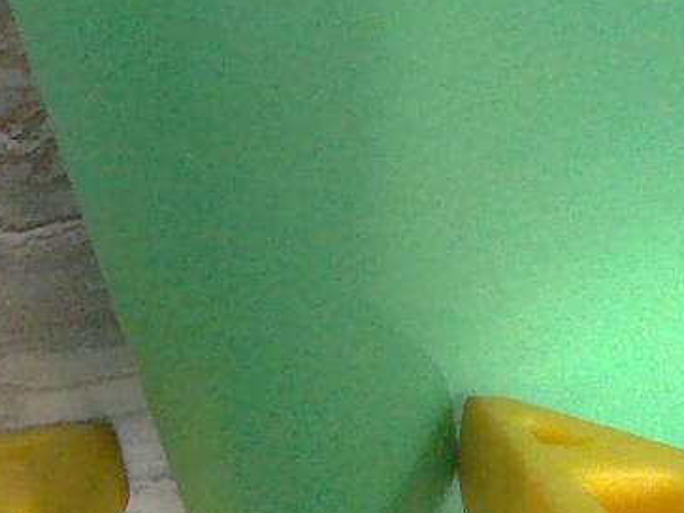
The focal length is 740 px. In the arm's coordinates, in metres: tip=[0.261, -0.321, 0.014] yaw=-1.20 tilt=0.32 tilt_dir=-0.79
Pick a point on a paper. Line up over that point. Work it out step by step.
Paper: at (402, 87)
Going straight down, the gripper lands at: (270, 441)
Offset right in the image ≈ 0.015 m
Offset up in the image ≈ 0.045 m
Image right, in the arm's axes = (cos(yaw), sin(yaw)) = (cos(-1.20), sin(-1.20)) = (0.362, -0.932)
Image up, in the arm's axes = (-sin(yaw), cos(yaw)) = (0.932, 0.362)
Move = offset right * image right + offset up * image up = 0.015 * (0.362, -0.932) + 0.045 * (0.932, 0.362) = (0.047, 0.002) m
New position = tip + move = (0.261, -0.321) + (0.047, 0.002) = (0.308, -0.319) m
Length of the move = sqrt(0.047^2 + 0.002^2) = 0.047 m
Already lined up (within 0.02 m)? 0.047 >= 0.02, so no
